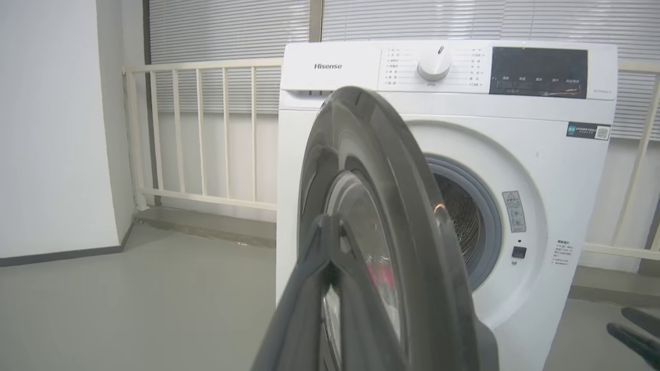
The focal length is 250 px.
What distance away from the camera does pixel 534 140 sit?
0.42m

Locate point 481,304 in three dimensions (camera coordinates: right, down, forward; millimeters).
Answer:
(311, 218, 513)

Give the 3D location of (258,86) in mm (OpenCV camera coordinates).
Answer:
(-408, -636, 1393)

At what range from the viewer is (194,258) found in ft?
4.60

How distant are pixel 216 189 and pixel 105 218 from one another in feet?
2.02

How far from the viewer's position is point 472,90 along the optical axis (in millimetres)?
432

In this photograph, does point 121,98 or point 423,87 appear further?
point 121,98

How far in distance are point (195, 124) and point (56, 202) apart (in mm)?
826

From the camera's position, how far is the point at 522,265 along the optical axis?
1.571 ft

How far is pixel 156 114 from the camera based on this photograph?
63.63 inches

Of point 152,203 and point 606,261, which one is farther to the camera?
point 152,203

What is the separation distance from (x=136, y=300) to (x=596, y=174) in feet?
4.83

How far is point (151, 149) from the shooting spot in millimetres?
1743

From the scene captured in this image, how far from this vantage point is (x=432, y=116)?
17.89 inches

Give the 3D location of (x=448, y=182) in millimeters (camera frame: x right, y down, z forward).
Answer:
(237, -34, 505)

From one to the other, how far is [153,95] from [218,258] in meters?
1.14

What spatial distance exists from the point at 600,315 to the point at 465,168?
1.21 metres

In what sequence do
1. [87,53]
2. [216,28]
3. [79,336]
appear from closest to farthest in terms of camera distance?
[79,336]
[87,53]
[216,28]

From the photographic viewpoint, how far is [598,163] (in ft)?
1.31

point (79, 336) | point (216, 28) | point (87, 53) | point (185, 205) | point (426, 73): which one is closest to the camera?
point (426, 73)

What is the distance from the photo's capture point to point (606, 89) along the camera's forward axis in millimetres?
382

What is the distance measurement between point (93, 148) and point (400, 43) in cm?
160.2
